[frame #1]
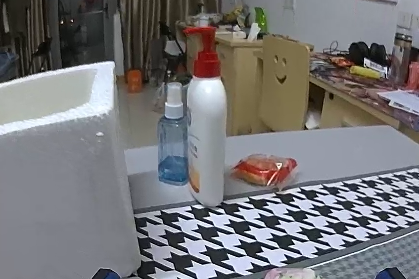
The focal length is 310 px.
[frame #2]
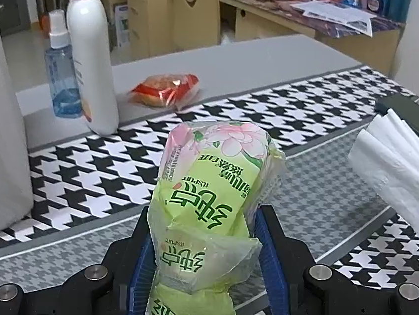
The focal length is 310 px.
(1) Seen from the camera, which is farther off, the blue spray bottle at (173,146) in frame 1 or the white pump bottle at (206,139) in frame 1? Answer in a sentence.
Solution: Out of the blue spray bottle at (173,146) in frame 1 and the white pump bottle at (206,139) in frame 1, the one further from the camera is the blue spray bottle.
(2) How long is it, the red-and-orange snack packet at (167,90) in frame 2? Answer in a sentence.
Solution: Physically, the red-and-orange snack packet at (167,90) in frame 2 is about 0.080 m in length.
